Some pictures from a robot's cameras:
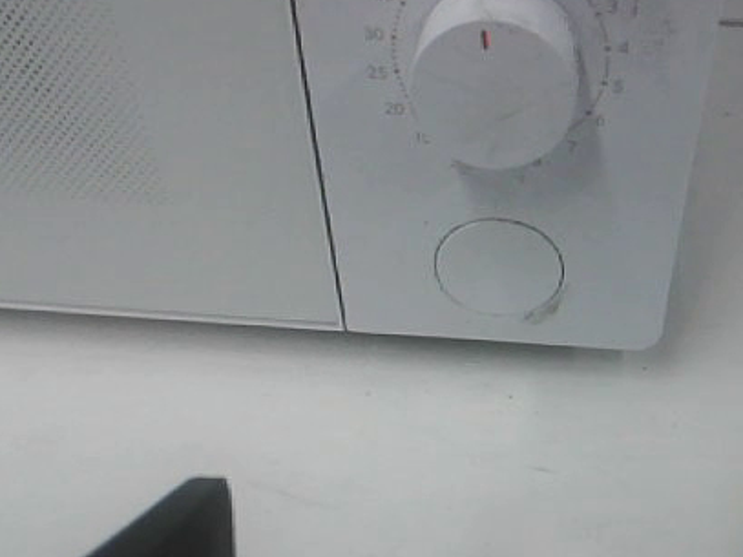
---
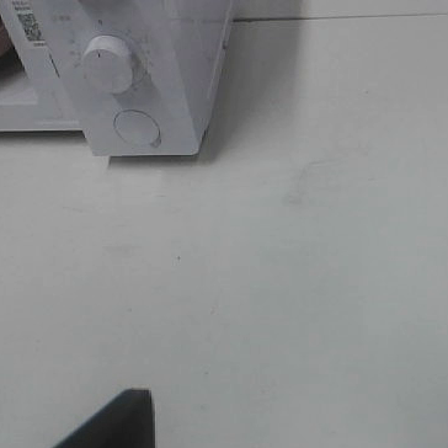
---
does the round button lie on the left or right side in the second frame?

left

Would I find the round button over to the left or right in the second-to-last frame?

right

